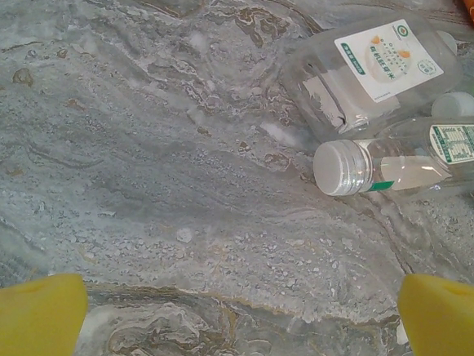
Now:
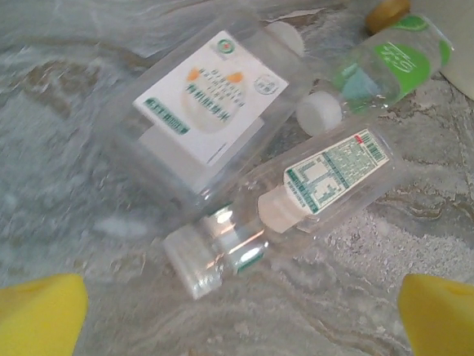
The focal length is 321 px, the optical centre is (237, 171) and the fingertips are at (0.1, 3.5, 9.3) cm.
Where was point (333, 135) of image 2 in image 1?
[472, 119]
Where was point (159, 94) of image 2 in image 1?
[350, 43]
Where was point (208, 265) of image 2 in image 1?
[358, 172]
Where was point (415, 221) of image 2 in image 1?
out of view
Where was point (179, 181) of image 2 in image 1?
[348, 107]
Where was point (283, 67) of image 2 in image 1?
[441, 60]
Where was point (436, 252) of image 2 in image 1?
out of view
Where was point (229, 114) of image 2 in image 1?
[395, 76]
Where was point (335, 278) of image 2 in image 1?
[429, 243]
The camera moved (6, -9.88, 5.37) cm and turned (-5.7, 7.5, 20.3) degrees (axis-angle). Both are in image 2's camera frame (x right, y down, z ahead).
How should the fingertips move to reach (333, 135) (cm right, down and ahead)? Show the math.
In image 1: (472, 119)
Lens distortion: small
Without the rotation = (472, 119) rotated by (5.7, -7.5, -20.3) degrees = (384, 23)
Shift in y = 23 − 135 = -112 px
Pixels from centre = 23 − 171 = -148 px
Depth = (focal length × move down − pixels from centre × move ahead) / shift = (321 × (-9.88) − (-148) × 5.37) / (-112) = (-3171.48 − (-794.76)) / (-112) = -2376.72 / (-112) = 21.2 cm
Right of the camera = (x − centre x) × depth / focal length = (333 − 237) × 21.2 / 321 = 6.3 cm
Down from the camera = (y − centre y) × depth / focal length = (135 − 171) × 21.2 / 321 = -2.4 cm
From the fingertips = (right, down, depth) − fingertips = (6.3, -2.4, 21.2) − (0.1, 3.5, 9.3) = (6.2, -5.9, 11.9) cm
Would closing now pinch that exact spot? no
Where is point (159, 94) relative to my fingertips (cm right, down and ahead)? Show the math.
In image 1: (350, 43)
Lens distortion: small
Without the rotation = (350, 43) rotated by (5.7, -7.5, -20.3) degrees = (252, -16)
Shift in y = -16 − 94 = -110 px
Pixels from centre = -16 − 171 = -187 px
Depth = (focal length × move down − pixels from centre × move ahead) / shift = (321 × (-9.88) − (-187) × 5.37) / (-110) = (-3171.48 − (-1004.19)) / (-110) = -2167.29 / (-110) = 19.7 cm
Right of the camera = (x − centre x) × depth / focal length = (159 − 237) × 19.7 / 321 = -4.8 cm
Down from the camera = (y − centre y) × depth / focal length = (94 − 171) × 19.7 / 321 = -4.7 cm
From the fingertips = (right, down, depth) − fingertips = (-4.8, -4.7, 19.7) − (0.1, 3.5, 9.3) = (-4.9, -8.2, 10.4) cm
Would closing now pinch that exact spot? no
